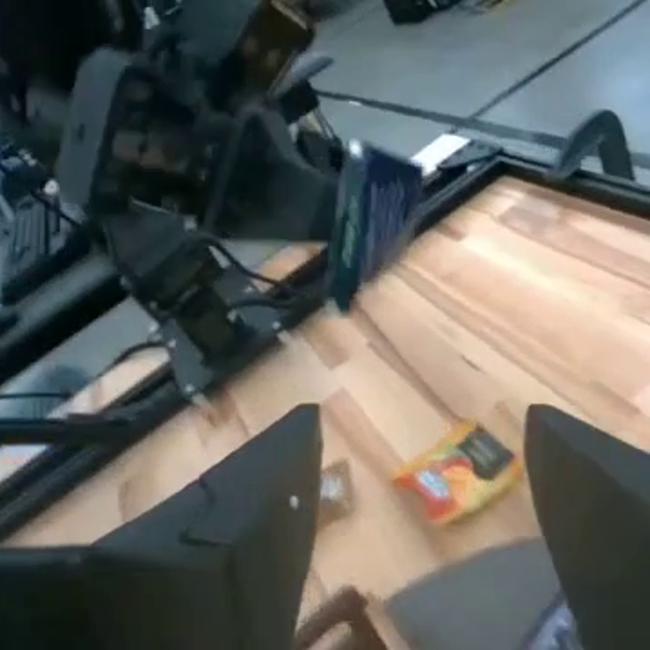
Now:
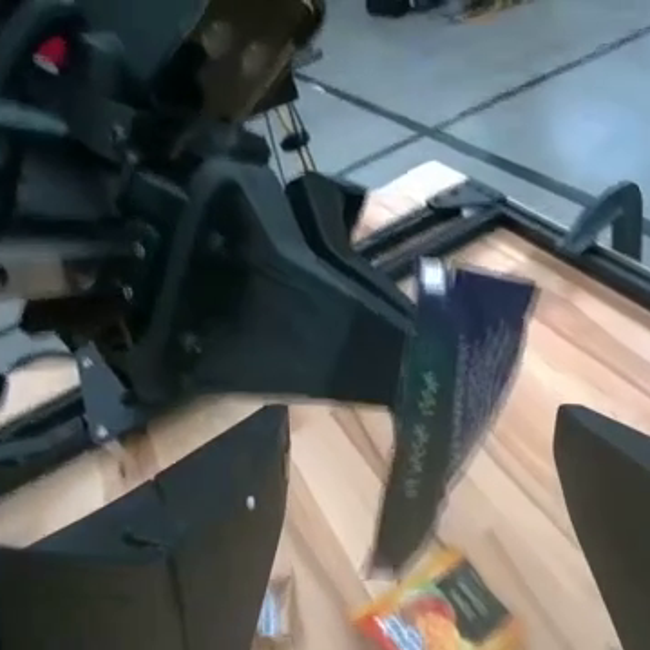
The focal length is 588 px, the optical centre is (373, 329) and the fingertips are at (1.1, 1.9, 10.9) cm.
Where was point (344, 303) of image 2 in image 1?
[319, 183]
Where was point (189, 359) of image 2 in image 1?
[233, 219]
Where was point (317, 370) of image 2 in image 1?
[304, 224]
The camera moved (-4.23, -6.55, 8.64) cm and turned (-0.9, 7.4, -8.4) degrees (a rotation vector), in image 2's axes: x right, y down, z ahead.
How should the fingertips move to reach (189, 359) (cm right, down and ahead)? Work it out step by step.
Same point in image 1: (233, 219)
Lens distortion: small
Corrected for the turn = (233, 219) rotated by (0.9, -7.4, 8.4) degrees = (169, 179)
Parallax in y = 179 - 359 = -180 px
Pixels from centre = 179 - 329 = -150 px
Depth = (focal length * move down - pixels from centre * move ahead) / parallax = (588 * (-6.55) - (-150) * 8.64) / (-180) = (-3851.4 - (-1296)) / (-180) = -2555.4 / (-180) = 14.2 cm
Right of the camera = (x - centre x) * depth / focal length = (189 - 373) * 14.2 / 588 = -4.4 cm
Down from the camera = (y - centre y) * depth / focal length = (359 - 329) * 14.2 / 588 = 0.7 cm
Offset = (right, down, depth) - fingertips = (-4.4, 0.7, 14.2) - (1.1, 1.9, 10.9) = (-5.5, -1.2, 3.3) cm
Is that point where the fingertips would close? no
